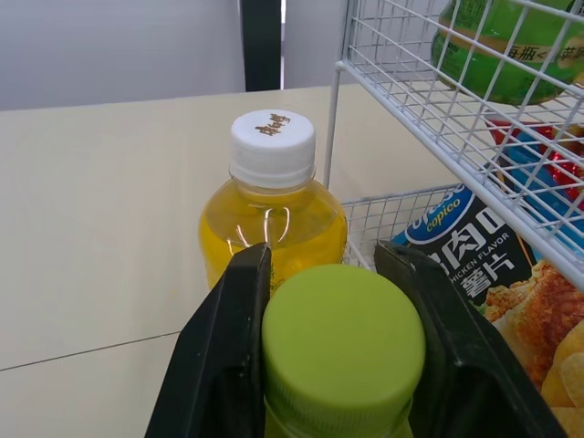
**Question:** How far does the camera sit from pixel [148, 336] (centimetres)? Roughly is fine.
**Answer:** 23 centimetres

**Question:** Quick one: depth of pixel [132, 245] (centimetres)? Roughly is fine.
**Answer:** 30 centimetres

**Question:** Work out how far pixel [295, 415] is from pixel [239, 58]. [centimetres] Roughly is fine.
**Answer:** 69 centimetres

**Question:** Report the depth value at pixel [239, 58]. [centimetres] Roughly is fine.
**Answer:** 66 centimetres

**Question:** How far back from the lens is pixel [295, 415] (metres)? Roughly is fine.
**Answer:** 0.06 metres

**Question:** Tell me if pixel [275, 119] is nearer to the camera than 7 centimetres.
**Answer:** no

